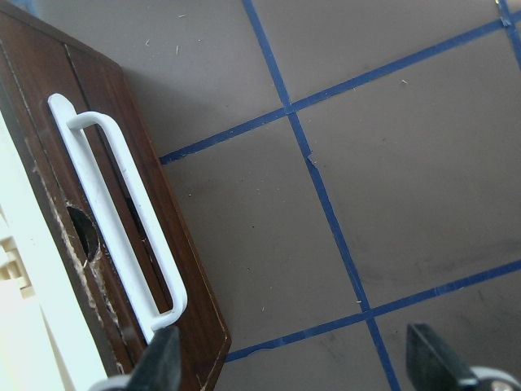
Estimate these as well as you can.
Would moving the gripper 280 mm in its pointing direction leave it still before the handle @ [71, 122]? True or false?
False.
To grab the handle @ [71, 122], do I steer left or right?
Left.
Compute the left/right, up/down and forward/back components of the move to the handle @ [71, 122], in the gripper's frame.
Left 148 mm, up 99 mm, forward 115 mm.
